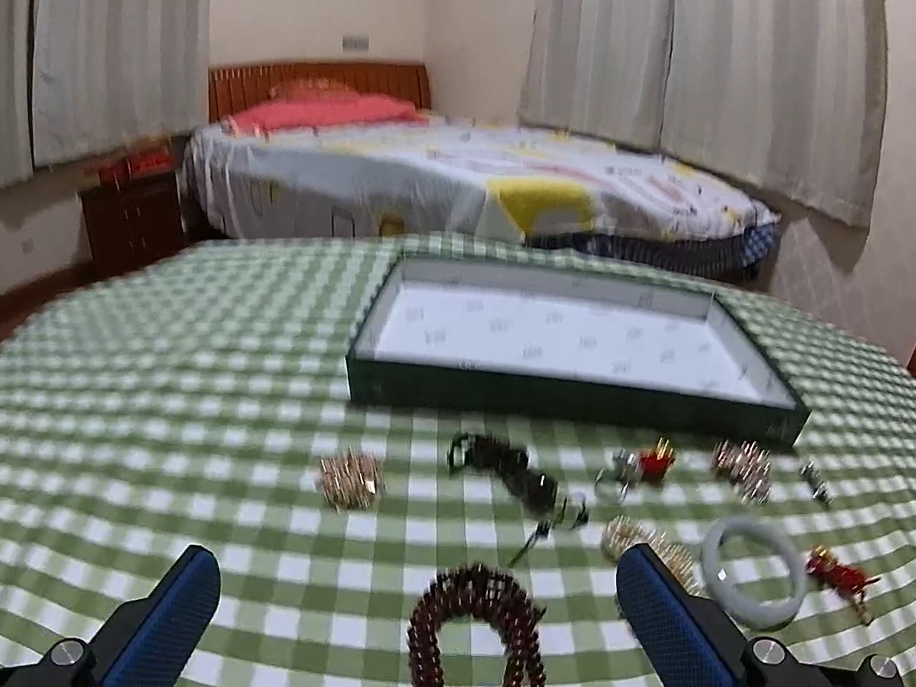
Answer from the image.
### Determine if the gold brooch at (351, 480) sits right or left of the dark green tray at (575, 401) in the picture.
Left.

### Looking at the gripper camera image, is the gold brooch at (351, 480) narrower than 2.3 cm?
Nope.

